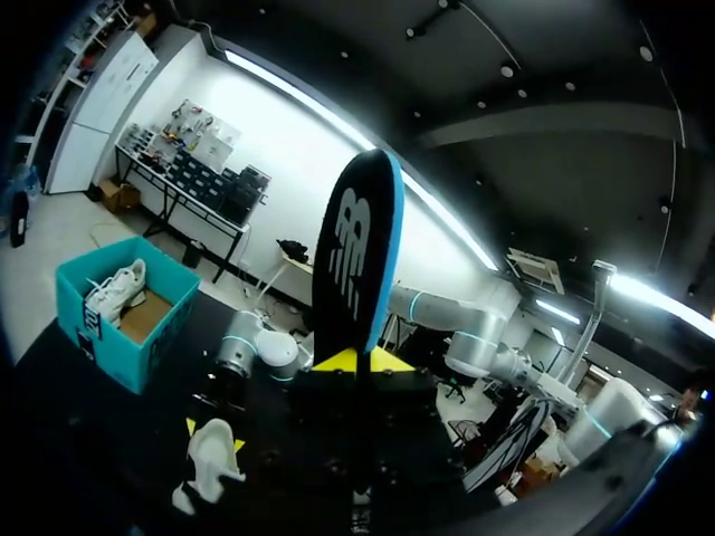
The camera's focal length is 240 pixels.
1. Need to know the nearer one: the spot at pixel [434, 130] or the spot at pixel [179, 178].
spot at pixel [179, 178]
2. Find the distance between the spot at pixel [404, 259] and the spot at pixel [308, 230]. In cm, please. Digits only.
166
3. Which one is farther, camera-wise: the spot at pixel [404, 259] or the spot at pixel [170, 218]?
spot at pixel [404, 259]
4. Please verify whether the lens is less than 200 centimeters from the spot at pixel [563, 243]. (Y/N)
N.
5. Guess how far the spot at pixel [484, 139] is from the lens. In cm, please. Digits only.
269
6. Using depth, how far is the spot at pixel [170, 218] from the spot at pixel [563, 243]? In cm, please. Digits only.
659
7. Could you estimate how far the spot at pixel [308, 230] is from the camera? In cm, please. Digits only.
329
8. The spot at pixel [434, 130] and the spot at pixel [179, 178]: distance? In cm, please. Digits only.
337
